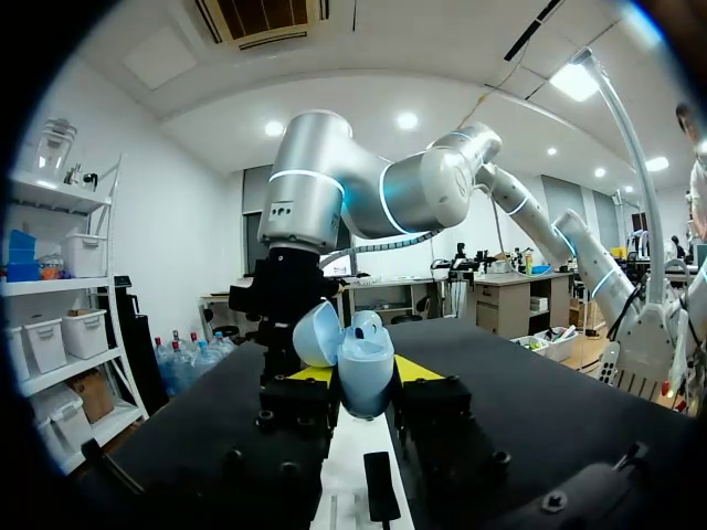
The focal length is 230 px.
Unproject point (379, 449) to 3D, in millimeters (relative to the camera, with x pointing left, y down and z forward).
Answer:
(-16, 189, 190)

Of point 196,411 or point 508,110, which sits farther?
point 508,110

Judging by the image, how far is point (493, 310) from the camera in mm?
1685

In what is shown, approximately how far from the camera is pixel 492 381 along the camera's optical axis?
303mm

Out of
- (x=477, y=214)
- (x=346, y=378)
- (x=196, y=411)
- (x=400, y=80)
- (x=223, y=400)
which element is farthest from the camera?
(x=477, y=214)

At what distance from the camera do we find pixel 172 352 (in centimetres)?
122.4

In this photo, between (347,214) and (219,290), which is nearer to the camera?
(347,214)

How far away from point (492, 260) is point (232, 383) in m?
2.143

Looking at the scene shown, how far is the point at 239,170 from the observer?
9.322 ft

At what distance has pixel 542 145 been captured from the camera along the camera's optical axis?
2054 millimetres

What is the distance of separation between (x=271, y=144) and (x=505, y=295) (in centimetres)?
289.8

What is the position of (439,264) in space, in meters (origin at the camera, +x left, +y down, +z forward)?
(-0.792, -0.055, 2.386)

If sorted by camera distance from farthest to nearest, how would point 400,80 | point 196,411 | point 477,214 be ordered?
point 477,214 > point 400,80 > point 196,411

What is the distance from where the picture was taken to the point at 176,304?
5.804 feet

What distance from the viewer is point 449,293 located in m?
2.574

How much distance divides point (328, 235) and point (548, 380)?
39.4 centimetres

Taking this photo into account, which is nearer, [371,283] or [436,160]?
[436,160]

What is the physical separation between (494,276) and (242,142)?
10.250 ft

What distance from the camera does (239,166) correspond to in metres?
2.711

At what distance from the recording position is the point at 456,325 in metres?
0.647

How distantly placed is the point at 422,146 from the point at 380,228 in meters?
2.881

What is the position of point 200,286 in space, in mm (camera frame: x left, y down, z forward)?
(1927, 199, 2243)

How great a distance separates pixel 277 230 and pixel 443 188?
18.4 centimetres
